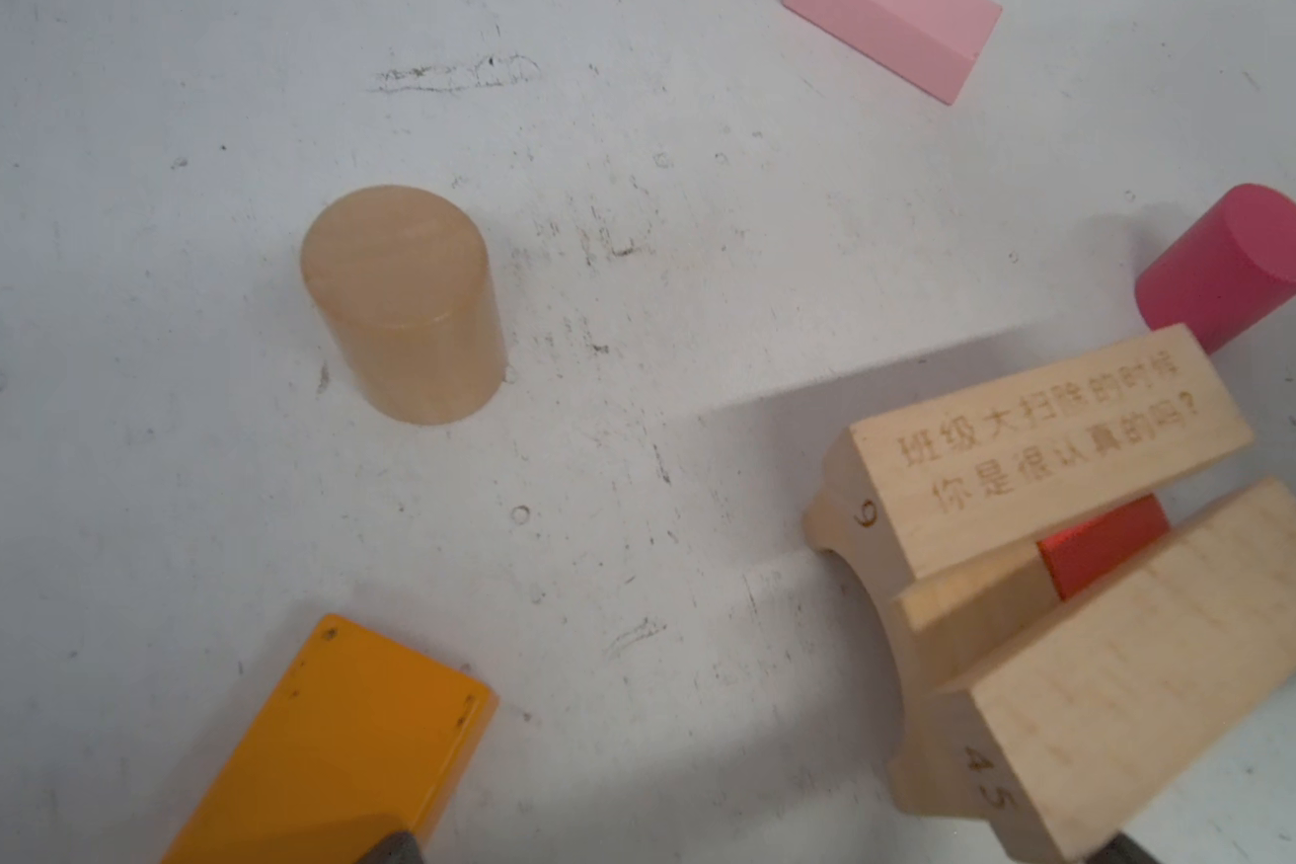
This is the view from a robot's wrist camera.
1. To touch the pink bar @ (x=887, y=3), would the camera have to travel farther than the tan cylinder @ (x=394, y=258) is from it?
Yes.
2. First claim: the tan cylinder @ (x=394, y=258) is closer to the camera than the pink bar @ (x=887, y=3). Second claim: the pink bar @ (x=887, y=3) is closer to the camera than the tan cylinder @ (x=394, y=258). Which should be rejected, the second claim or the first claim?
The second claim.
3. If the pink bar @ (x=887, y=3) started tipping sideways toward the tan cylinder @ (x=394, y=258), which side of the pink bar @ (x=887, y=3), left or right as the camera sees it, would need a brace?
Left.
4. From the camera's view, which way should the pink bar @ (x=887, y=3) not be slid if it is meant to get closer to the tan cylinder @ (x=394, y=258) sideways: left or right?
Right.
5. If the photo were a map with north at the top, would the pink bar @ (x=887, y=3) be north of the tan cylinder @ (x=394, y=258)?
Yes.
